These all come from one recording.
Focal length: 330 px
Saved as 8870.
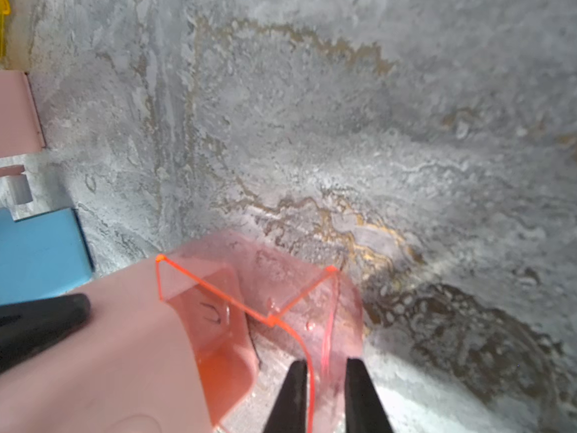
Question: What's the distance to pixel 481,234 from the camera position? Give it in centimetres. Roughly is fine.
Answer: 7 cm

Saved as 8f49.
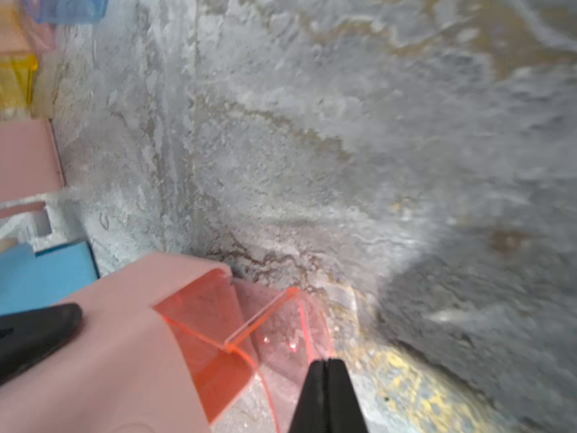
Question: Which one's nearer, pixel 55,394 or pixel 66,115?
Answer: pixel 55,394

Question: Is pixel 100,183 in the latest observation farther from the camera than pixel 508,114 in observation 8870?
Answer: yes

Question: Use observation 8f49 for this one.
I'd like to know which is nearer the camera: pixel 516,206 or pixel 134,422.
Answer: pixel 516,206

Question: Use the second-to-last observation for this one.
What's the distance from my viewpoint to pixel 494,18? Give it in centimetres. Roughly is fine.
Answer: 6 cm

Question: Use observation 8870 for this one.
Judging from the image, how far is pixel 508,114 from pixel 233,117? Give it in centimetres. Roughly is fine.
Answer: 9 cm

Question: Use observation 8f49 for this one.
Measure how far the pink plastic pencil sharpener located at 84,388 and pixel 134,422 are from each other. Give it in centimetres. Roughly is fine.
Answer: 2 cm

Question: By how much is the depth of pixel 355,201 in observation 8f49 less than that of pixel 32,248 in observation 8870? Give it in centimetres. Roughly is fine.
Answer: 13 cm

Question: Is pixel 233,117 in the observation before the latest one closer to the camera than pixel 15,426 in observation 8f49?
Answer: no

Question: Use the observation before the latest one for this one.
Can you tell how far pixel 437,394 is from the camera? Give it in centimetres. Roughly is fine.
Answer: 10 cm

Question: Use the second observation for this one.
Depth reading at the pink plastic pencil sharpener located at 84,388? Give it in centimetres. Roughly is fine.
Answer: 10 cm

